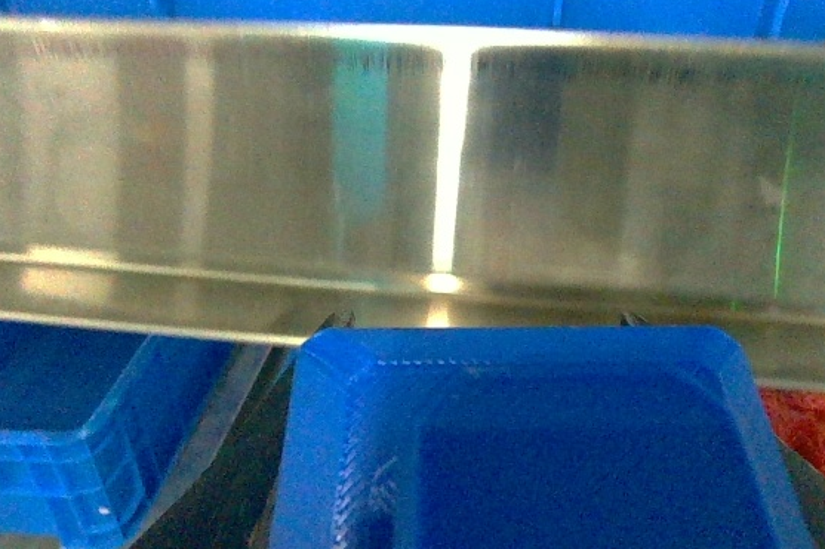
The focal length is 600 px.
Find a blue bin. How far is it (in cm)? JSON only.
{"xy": [541, 468], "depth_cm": 5.9}
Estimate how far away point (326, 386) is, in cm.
6.5
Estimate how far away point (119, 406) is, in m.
0.527
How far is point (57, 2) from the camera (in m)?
0.197
